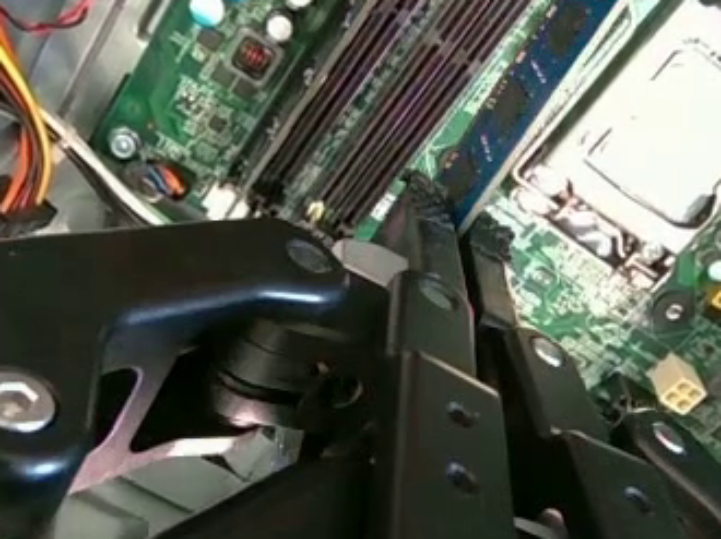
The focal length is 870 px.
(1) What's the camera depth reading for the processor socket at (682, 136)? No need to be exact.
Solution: around 21 cm
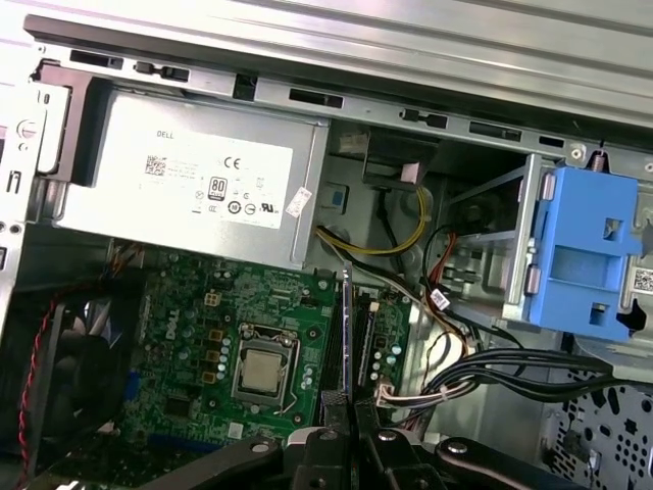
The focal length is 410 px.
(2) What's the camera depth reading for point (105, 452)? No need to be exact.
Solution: around 31 cm
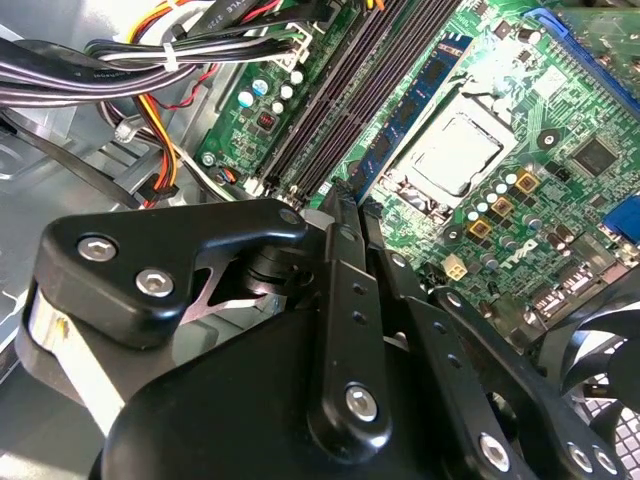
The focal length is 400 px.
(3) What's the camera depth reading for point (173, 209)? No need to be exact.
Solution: around 9 cm
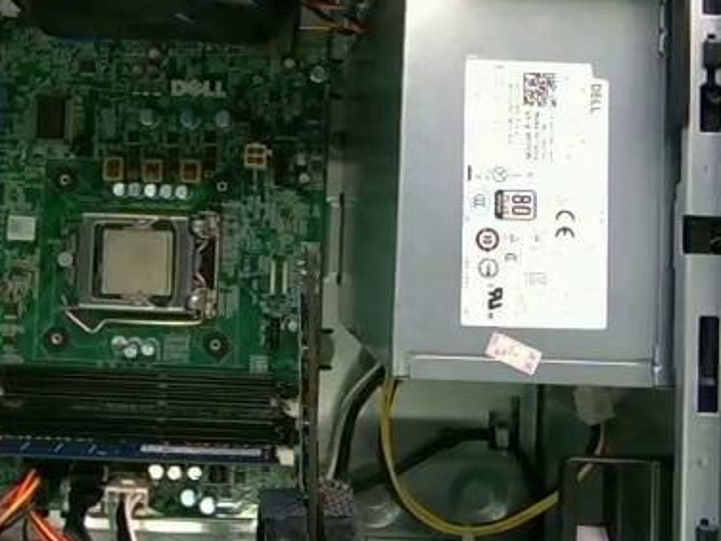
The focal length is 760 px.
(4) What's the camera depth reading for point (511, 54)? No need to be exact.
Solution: around 23 cm
